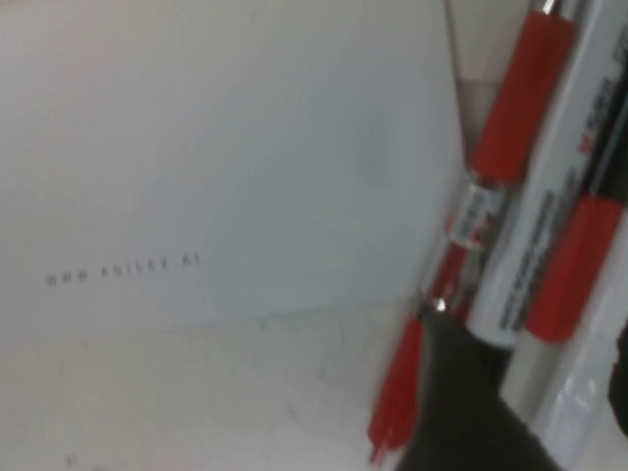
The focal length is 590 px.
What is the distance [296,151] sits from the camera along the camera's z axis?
179 mm

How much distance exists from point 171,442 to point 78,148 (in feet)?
0.355

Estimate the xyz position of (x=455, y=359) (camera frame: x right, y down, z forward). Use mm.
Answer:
(23, 18, 90)

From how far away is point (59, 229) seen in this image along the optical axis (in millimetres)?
196

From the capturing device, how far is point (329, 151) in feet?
0.583

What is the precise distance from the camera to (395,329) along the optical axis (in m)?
0.191

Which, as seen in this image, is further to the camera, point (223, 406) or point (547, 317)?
point (223, 406)

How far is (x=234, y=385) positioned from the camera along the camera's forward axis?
0.209 metres

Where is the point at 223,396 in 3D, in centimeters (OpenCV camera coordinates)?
(-2.9, 5.5, 21.1)

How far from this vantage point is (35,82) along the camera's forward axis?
0.607ft

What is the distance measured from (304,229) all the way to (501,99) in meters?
0.068

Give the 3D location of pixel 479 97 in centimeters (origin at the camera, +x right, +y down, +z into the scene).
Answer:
(4.8, -4.0, 16.6)

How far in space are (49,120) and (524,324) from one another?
6.18 inches

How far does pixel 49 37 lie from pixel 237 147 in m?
0.066

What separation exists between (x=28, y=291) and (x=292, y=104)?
11.1cm

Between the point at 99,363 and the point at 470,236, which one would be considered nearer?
the point at 470,236

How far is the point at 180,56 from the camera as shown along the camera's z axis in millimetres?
177

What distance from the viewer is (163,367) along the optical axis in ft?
0.685

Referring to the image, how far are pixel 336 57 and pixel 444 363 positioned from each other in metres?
0.109

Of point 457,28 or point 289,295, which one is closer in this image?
point 457,28

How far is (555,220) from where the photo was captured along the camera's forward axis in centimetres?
16.3
